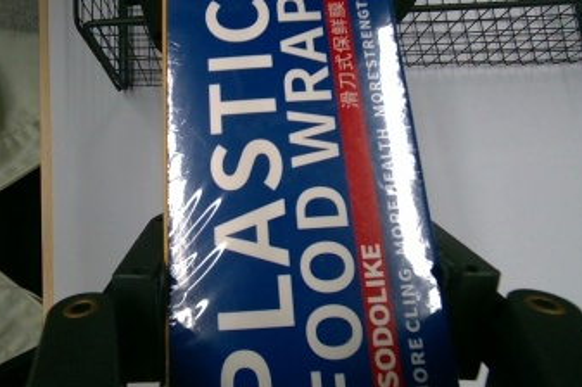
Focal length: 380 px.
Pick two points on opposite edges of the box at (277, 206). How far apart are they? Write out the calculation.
Actual span ≈ 5.0 cm
Edges: (168, 208), (425, 205)
Apparent span = √((425 - 168)² + (208 - 205)²) = 257 px
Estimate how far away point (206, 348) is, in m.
0.068
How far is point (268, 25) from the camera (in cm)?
8.1
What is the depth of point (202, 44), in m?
0.081
